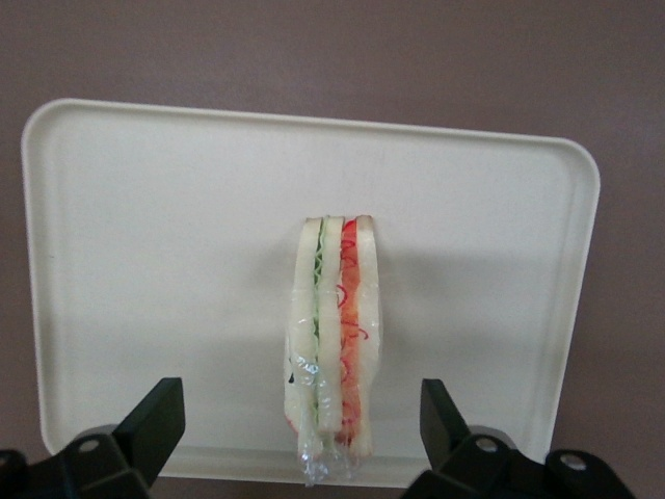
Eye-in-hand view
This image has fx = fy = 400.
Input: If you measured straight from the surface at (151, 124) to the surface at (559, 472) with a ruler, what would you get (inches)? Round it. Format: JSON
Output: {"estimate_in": 11}
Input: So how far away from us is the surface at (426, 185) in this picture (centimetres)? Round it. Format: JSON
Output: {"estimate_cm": 27}
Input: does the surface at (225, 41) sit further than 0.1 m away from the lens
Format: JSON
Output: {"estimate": true}
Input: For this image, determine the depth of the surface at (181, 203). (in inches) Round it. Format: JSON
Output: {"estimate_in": 11}
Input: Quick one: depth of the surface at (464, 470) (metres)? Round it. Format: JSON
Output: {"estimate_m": 0.09}
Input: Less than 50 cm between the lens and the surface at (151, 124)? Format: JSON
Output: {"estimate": true}
